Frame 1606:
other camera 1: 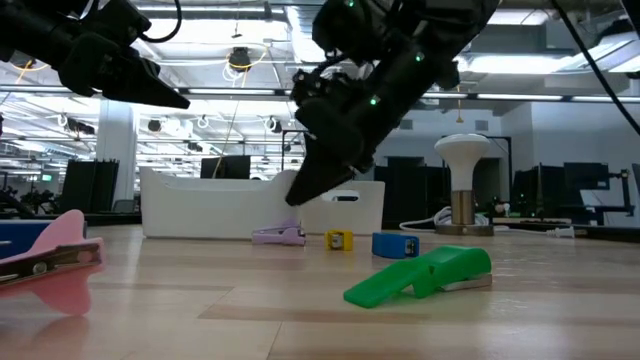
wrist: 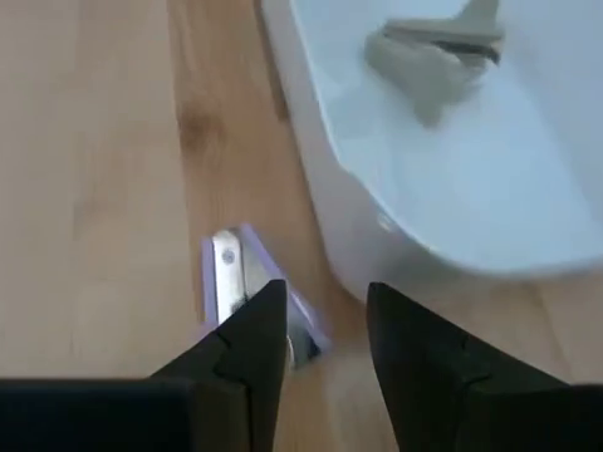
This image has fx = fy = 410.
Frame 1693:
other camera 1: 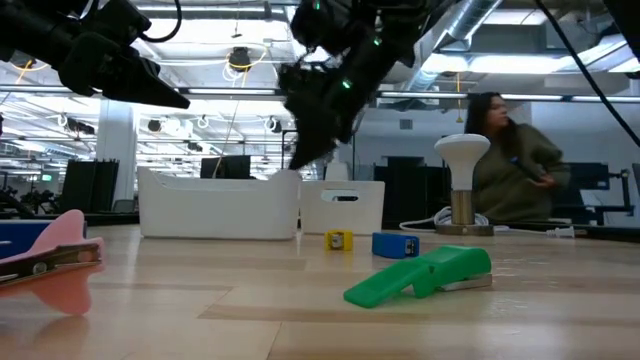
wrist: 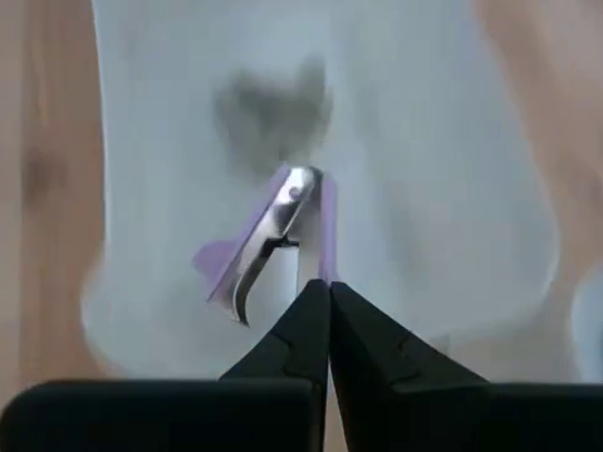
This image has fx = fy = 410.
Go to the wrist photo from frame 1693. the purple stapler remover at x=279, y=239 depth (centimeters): 12.7
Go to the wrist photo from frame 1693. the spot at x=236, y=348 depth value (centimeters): 17.6
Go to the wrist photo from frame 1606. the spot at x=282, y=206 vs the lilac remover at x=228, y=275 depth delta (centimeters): 2.5
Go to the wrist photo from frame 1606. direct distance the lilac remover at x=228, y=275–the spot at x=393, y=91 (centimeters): 11.5
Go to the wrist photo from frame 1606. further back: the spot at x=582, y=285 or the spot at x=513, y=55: spot at x=513, y=55
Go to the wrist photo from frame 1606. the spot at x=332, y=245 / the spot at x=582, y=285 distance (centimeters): 10.2
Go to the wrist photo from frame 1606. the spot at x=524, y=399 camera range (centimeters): 4.6
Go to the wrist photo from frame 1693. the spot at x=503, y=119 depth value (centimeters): 24.7
